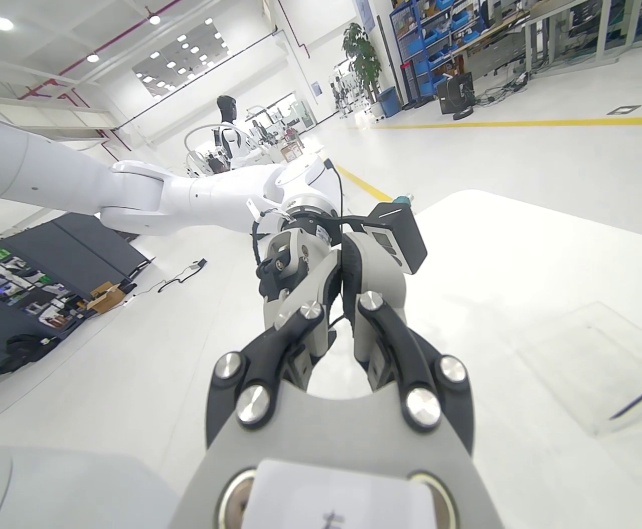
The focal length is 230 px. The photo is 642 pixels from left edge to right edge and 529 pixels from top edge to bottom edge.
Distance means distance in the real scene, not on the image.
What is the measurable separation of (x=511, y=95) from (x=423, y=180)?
1.878m

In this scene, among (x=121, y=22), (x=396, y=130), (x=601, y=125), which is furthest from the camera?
(x=121, y=22)

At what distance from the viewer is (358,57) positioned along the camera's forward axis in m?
4.380

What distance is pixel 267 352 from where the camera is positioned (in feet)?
0.237

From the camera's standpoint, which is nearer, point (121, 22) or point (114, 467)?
point (114, 467)

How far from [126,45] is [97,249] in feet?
15.768

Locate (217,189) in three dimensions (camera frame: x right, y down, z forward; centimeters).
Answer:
(-17.8, -8.5, 32.2)

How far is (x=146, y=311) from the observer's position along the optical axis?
2.689 meters

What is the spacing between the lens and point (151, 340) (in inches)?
83.06

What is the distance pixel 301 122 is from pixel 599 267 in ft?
22.018

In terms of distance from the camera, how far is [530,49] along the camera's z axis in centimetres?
275.1

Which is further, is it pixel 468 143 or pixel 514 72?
pixel 514 72

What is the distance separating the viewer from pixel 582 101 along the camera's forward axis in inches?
76.10

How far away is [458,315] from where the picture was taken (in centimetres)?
33.9

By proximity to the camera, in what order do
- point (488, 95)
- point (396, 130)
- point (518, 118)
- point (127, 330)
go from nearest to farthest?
point (518, 118) < point (127, 330) < point (488, 95) < point (396, 130)

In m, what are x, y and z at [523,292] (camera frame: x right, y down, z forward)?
(0.268, 0.066, 0.326)

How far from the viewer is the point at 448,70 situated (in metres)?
3.675

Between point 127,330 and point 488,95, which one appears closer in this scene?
point 127,330

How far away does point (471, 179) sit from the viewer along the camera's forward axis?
181.1cm

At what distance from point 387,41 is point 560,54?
2.635m

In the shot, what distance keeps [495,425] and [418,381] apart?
266mm

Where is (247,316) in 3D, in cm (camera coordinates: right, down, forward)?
(-74.6, 55.5, 177.4)

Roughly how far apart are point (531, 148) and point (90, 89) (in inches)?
343.72
